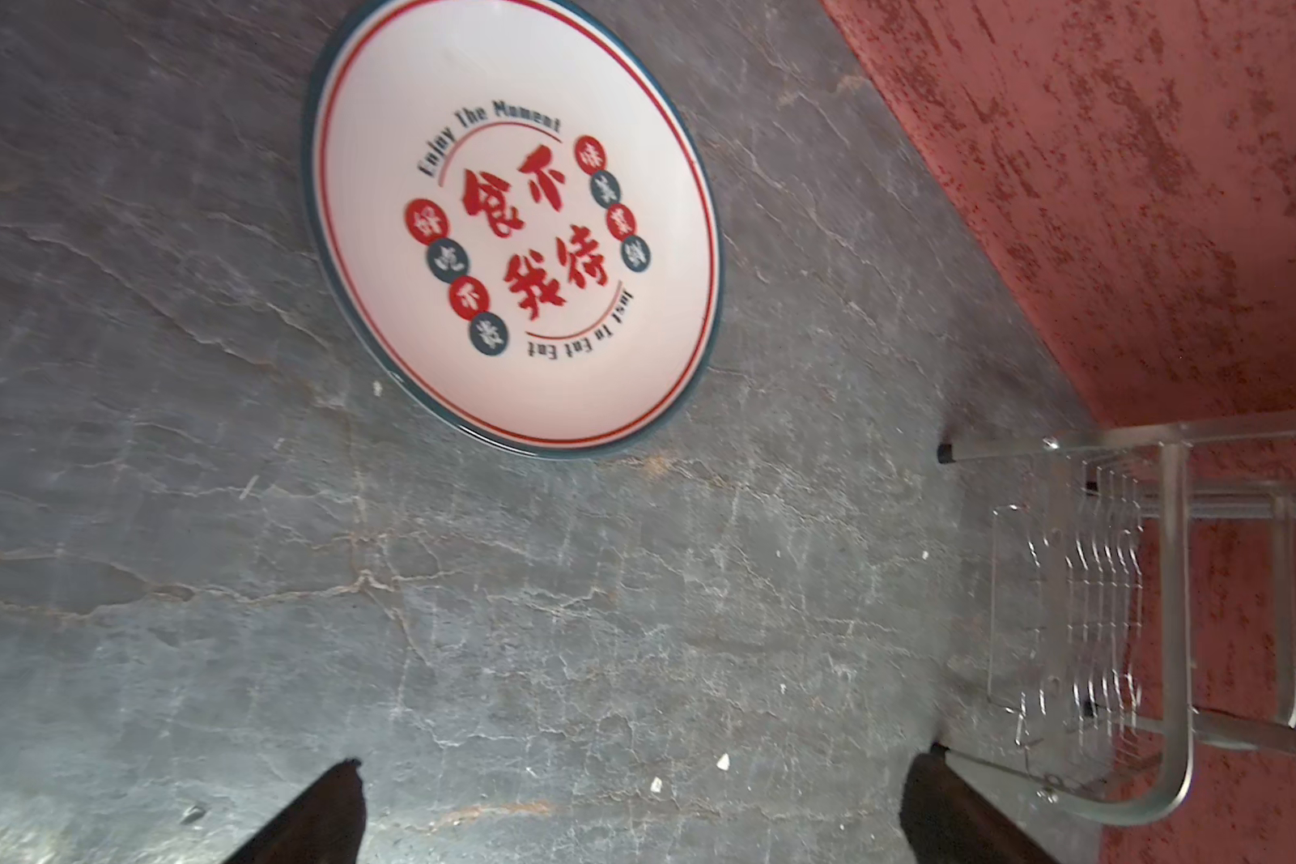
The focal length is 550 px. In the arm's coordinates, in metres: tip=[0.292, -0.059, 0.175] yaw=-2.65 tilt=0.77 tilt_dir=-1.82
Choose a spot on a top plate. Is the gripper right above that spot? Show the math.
Top plate: at (507, 192)
Spot straight below the gripper: (420, 628)
Error right in the picture ≈ 0.032 m
Error up in the picture ≈ 0.185 m
Picture right, in the arm's axes = (cos(yaw), sin(yaw)) = (cos(-2.65), sin(-2.65)) = (-0.882, -0.472)
Picture up, in the arm's axes = (-sin(yaw), cos(yaw)) = (0.472, -0.882)
Move = error right × picture right + error up × picture up = 0.032 × (-0.882, -0.472) + 0.185 × (0.472, -0.882) = (0.059, -0.178) m
New position = tip + move = (0.292, -0.059) + (0.059, -0.178) = (0.351, -0.237) m
Distance to move = √(0.059² + (-0.178)²) = 0.188 m
Lined up (within 0.02 m)? 0.188 ≥ 0.02, so no
